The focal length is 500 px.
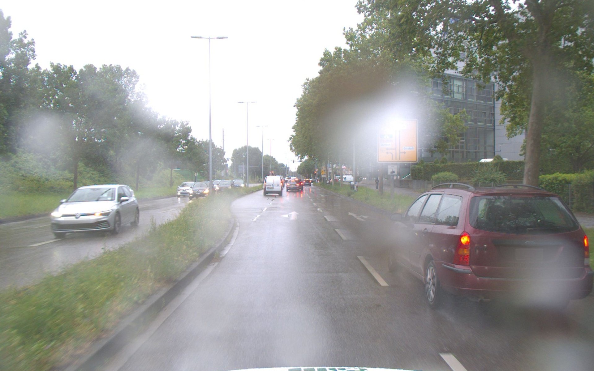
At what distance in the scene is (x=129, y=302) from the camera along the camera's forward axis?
535 cm

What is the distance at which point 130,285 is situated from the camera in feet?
18.1

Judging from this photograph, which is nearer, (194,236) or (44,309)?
(44,309)

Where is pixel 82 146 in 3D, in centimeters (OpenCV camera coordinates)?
(-1612, -257, 3677)

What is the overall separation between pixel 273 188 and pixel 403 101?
50.1 ft

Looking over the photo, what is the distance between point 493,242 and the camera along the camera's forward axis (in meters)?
5.02

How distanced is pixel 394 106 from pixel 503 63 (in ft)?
50.0

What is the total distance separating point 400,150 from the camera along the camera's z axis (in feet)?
105

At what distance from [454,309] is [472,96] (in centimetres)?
2784

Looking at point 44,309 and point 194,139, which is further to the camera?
point 194,139

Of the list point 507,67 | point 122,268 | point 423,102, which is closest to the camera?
point 122,268

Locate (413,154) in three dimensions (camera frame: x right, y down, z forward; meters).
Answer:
(7.16, -1.69, 32.01)

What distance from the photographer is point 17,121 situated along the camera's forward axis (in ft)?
80.3

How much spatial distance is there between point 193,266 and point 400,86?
29.9 metres

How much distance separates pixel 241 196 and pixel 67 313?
37725 mm

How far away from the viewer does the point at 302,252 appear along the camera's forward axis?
35.9 feet

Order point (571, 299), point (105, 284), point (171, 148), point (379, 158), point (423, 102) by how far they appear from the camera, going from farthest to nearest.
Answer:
point (171, 148), point (423, 102), point (379, 158), point (105, 284), point (571, 299)

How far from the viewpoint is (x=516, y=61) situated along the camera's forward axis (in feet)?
52.9

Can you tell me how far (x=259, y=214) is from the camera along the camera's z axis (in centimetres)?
2215

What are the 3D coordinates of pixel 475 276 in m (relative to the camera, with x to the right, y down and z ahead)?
(1.76, 0.91, 5.05)

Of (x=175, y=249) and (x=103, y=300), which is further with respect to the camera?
(x=175, y=249)

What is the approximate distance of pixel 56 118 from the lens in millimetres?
37110

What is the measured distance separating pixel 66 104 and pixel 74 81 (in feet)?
6.12
